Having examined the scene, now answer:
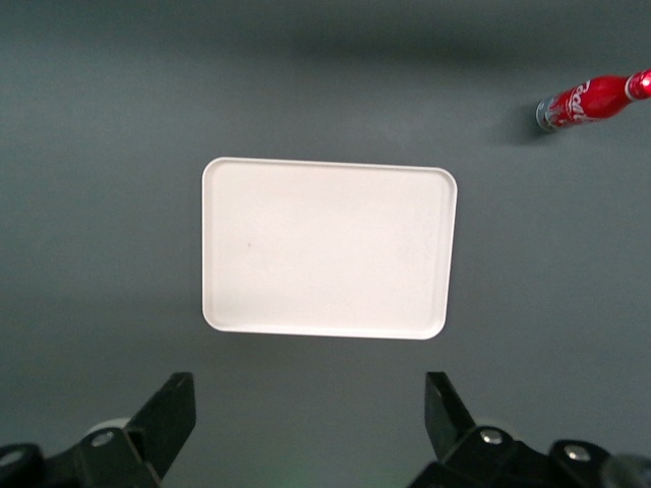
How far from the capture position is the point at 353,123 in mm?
573

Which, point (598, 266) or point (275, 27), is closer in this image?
point (275, 27)

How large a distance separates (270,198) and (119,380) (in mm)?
376

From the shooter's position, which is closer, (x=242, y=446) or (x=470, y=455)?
(x=470, y=455)

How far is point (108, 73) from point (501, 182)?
23.49 inches

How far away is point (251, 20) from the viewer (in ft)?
1.826

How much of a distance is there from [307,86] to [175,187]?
9.63 inches

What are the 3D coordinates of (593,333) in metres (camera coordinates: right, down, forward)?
(0.414, 0.141, 0.611)

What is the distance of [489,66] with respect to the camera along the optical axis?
56.5 cm

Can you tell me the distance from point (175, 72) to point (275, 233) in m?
0.273

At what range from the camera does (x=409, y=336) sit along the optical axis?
61.0 centimetres

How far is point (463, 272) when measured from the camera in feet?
1.966

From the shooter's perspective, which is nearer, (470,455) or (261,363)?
(470,455)

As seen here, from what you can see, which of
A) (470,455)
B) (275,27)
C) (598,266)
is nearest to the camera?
(470,455)

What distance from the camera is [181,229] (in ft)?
1.931

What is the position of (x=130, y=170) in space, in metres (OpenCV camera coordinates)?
(-0.295, -0.110, 0.576)

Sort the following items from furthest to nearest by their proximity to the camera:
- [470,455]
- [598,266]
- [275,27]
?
[598,266] → [275,27] → [470,455]

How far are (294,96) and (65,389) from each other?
58.2 cm

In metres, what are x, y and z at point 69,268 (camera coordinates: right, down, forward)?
(-0.397, 0.037, 0.593)

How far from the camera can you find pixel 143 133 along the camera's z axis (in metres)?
0.570

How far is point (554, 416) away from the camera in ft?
2.055

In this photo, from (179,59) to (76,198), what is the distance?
256 mm

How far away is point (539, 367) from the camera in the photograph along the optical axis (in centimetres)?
61.7
